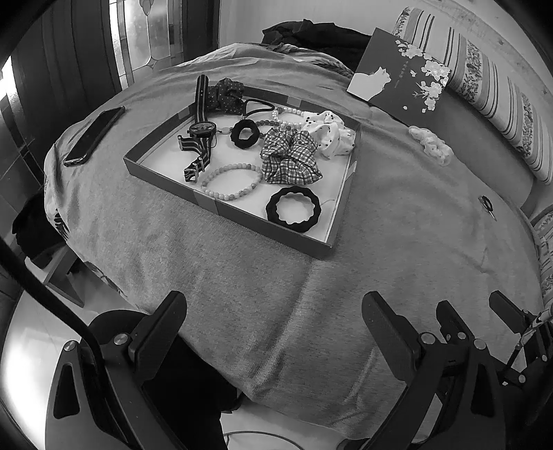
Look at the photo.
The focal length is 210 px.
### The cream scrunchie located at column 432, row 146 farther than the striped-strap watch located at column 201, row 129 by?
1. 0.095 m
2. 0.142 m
1.

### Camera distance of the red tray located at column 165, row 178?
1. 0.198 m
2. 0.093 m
1.

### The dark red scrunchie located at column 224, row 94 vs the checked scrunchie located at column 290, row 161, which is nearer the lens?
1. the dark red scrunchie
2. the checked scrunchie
2.

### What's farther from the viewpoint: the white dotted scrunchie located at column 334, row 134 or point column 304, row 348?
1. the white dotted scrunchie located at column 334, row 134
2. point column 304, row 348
1.

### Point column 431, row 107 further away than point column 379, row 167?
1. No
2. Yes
2.

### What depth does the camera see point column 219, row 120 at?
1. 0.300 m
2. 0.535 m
1.

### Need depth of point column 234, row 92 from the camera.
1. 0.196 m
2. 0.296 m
2.

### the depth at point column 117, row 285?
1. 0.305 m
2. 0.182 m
2.

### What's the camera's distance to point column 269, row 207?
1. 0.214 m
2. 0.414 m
1.

